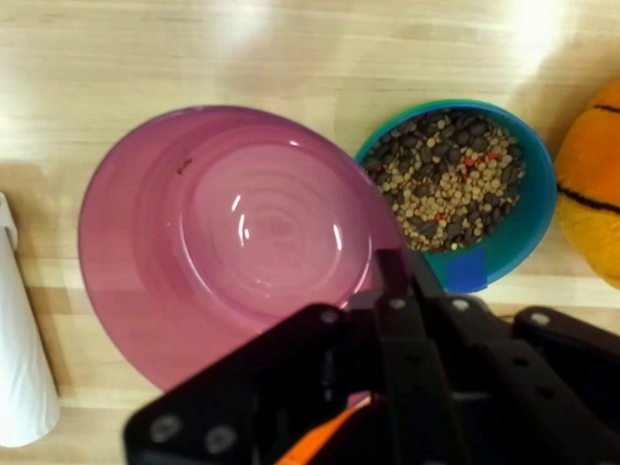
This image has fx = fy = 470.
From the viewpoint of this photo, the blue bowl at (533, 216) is 27.7 cm away.
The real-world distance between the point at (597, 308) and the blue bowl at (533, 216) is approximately 14.3 cm.
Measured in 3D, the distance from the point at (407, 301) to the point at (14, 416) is 38.0 cm.
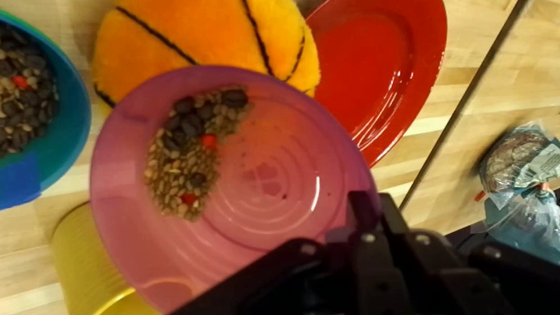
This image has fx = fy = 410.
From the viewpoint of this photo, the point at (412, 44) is 43.7 cm away.
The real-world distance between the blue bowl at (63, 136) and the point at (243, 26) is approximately 12.4 cm.
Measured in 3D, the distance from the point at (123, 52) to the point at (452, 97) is 49.5 cm.
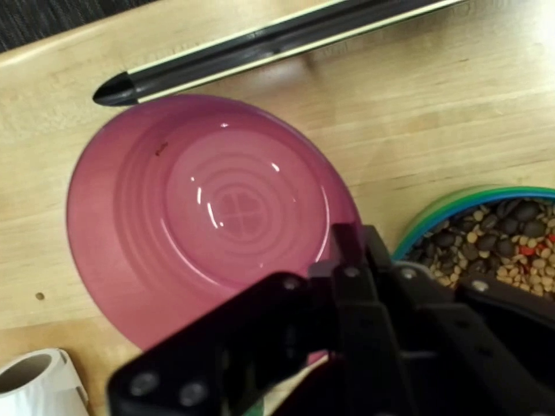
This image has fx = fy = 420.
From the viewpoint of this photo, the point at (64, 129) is 26.9 cm away.
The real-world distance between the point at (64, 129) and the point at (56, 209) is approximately 5.6 cm.
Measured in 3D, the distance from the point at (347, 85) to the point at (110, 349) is 25.5 cm.
